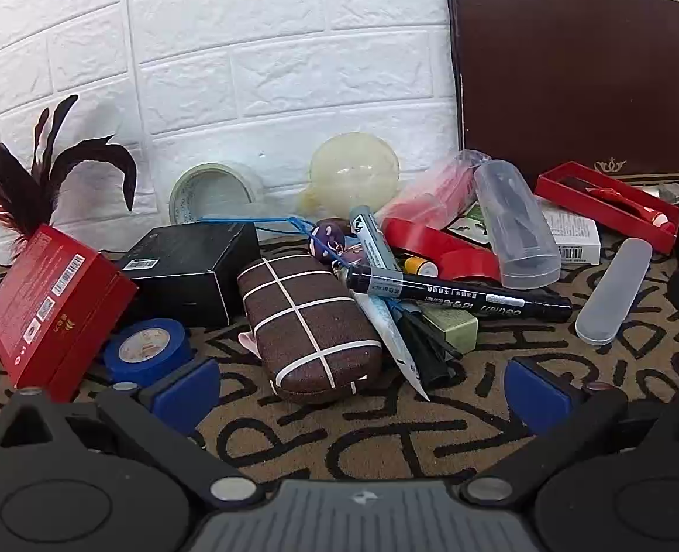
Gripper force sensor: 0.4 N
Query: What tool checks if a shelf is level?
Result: A spirit level
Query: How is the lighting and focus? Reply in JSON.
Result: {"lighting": "bright enough to see clearly", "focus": "mostly clear, slightly soft"}
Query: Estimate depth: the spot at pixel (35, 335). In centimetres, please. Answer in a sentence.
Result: The depth of the spot at pixel (35, 335) is 20.6 cm.
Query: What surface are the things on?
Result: Brown fabric with black letter-like patterns
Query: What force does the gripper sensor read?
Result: 0.4 N
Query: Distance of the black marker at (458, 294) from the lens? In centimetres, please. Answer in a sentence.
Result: The black marker at (458, 294) appears at a camera distance of 22.8 cm.
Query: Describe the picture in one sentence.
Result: A gripper with blue pads faces a cluttered pile of boxes, tape, a marker, a brown pouch with white lines and clear plastic cases in front of a white wall.
